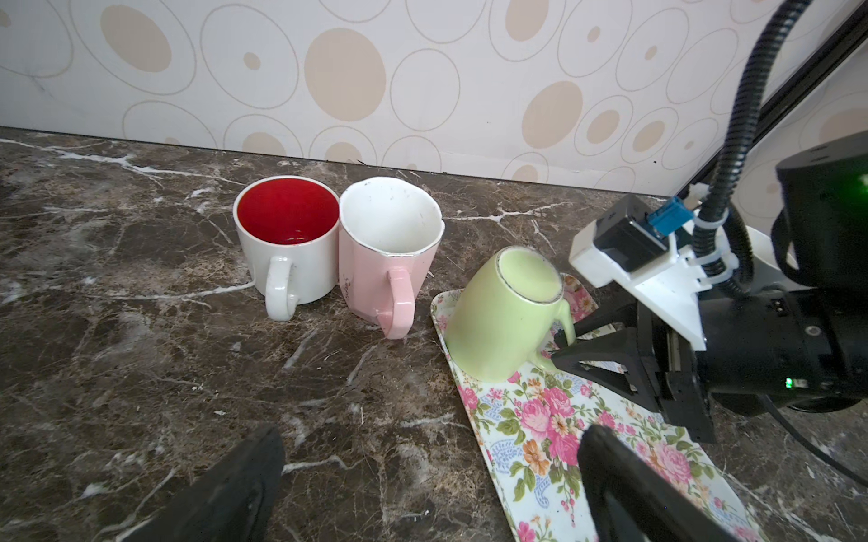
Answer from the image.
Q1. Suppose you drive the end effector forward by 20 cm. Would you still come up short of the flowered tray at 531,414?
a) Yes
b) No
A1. b

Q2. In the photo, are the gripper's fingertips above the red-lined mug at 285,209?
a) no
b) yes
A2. a

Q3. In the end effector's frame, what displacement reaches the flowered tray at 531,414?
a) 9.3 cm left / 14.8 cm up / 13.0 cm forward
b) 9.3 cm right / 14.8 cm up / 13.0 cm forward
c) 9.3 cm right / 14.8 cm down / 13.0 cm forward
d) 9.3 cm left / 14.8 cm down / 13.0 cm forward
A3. c

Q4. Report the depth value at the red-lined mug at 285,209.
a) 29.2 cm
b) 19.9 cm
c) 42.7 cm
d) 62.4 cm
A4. a

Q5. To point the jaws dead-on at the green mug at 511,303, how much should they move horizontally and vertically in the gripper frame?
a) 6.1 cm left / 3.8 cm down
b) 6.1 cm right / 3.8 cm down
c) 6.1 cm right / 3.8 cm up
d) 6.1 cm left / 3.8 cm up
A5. b

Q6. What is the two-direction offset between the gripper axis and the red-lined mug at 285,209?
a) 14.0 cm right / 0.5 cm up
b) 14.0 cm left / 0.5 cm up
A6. b

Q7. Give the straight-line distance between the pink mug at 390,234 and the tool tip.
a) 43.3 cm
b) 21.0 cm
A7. b

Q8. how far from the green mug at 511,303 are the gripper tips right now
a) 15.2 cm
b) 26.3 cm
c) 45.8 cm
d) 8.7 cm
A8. a

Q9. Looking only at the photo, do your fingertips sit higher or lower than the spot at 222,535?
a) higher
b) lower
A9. a

